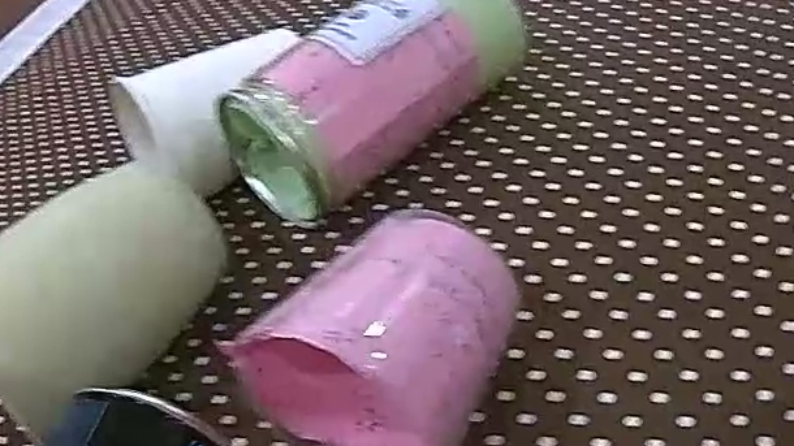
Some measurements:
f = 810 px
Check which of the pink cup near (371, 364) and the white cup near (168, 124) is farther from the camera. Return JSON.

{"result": "white cup"}

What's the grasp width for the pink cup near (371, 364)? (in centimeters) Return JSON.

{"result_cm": 8.3}

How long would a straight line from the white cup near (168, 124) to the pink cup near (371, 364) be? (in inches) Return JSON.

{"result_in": 7.3}

